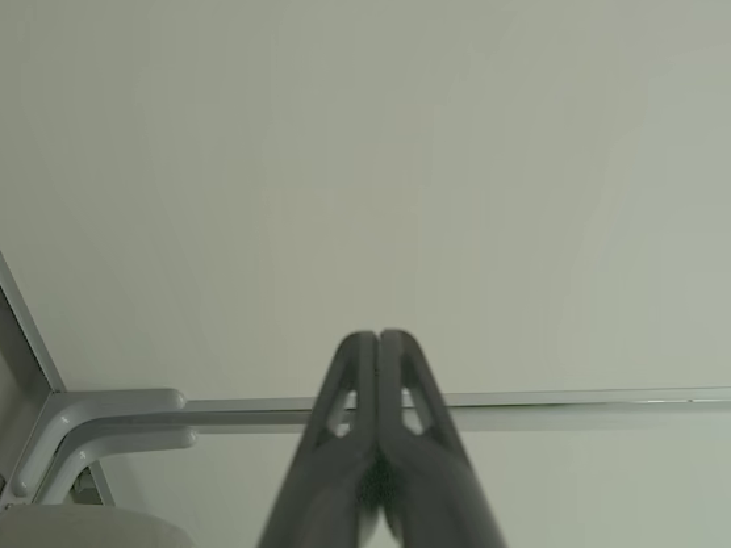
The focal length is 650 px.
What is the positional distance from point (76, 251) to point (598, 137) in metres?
0.59

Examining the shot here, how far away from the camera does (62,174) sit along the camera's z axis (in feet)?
2.32

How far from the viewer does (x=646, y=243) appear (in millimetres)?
728

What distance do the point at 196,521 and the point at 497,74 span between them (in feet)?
2.68

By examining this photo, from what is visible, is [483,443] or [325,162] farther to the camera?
[483,443]

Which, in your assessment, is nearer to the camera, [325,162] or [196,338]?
[325,162]

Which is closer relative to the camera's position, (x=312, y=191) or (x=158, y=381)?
(x=312, y=191)

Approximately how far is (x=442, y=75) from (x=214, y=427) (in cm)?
57.2

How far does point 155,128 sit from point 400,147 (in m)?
0.25

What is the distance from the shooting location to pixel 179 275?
77.4 centimetres

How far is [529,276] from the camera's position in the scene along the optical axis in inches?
29.83

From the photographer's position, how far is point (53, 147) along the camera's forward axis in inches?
27.22

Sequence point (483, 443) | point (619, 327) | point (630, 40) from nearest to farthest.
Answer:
point (630, 40)
point (619, 327)
point (483, 443)

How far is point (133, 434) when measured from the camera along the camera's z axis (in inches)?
36.03

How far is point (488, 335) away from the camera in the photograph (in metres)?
0.81

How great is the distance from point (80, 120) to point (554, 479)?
2.584 feet

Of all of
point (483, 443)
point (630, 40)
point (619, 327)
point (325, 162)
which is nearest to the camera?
point (630, 40)

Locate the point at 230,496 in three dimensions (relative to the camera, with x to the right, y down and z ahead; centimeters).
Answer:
(-20.8, 34.7, 99.7)

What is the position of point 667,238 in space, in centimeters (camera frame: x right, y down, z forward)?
(34.7, -4.1, 72.3)

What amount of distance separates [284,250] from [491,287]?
0.813 ft

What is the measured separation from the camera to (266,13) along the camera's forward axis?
0.61m

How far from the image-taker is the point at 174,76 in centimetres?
64.6

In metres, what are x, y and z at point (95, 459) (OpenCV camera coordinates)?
(-0.391, 0.270, 0.939)
